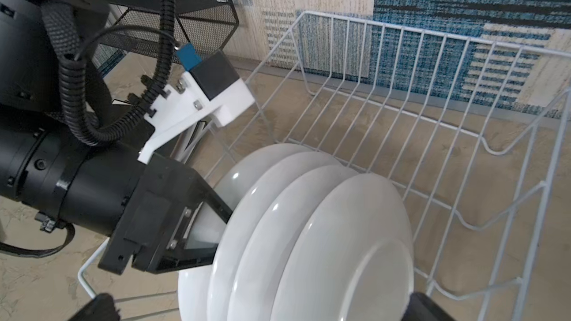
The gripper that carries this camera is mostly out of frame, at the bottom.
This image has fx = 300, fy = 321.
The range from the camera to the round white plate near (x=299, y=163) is 22.9 centimeters.
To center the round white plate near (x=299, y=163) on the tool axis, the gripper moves 3.2 centimeters to the right and 2.8 centimeters down.
